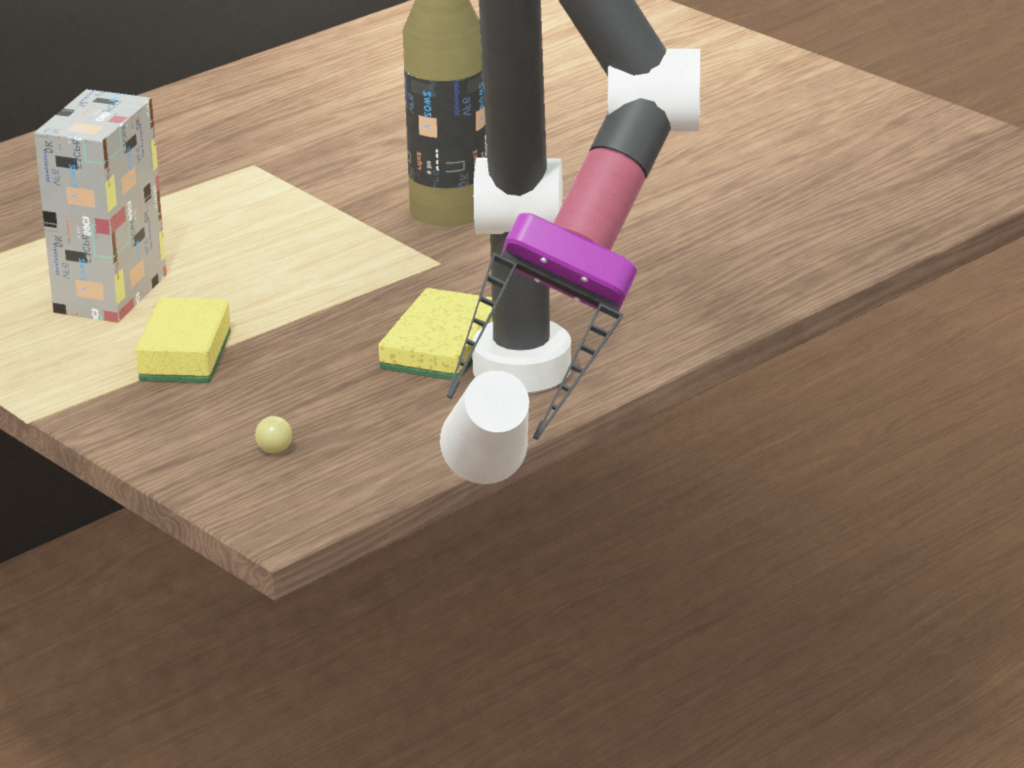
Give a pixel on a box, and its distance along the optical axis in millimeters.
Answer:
(101, 205), 2598 millimeters

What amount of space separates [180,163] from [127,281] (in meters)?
0.326

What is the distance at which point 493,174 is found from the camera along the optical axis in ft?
8.006

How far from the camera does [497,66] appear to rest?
92.68 inches

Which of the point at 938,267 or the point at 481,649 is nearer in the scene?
the point at 938,267

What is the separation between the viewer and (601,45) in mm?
2276

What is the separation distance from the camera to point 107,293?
2.641m

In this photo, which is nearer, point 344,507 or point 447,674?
point 344,507

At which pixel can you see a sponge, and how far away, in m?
[433,335], 2.567 m

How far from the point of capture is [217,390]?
2540mm

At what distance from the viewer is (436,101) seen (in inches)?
108.47

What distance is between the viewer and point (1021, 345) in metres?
3.863

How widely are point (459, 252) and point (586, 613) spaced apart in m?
0.688

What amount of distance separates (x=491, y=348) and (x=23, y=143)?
2.346 ft

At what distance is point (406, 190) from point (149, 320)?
39.5cm

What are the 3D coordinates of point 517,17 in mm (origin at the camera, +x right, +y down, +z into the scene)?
(4, -288, 2318)

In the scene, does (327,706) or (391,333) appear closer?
(391,333)

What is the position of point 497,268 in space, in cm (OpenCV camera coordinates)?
(-1.2, -9.8, 249.1)

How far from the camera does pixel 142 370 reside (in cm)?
255.0
